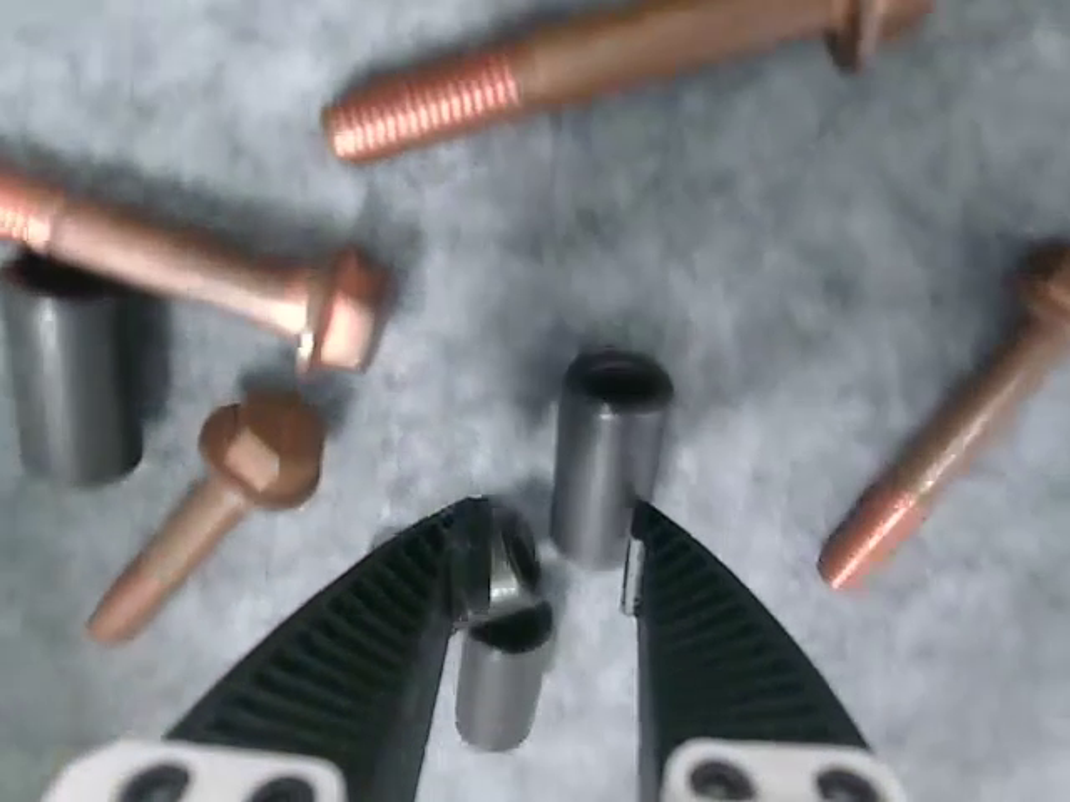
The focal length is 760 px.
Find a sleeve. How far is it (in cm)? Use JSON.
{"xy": [611, 438], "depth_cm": 12.4}
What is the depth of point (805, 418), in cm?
13.1
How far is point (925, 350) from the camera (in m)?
0.124
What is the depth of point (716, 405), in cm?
13.0
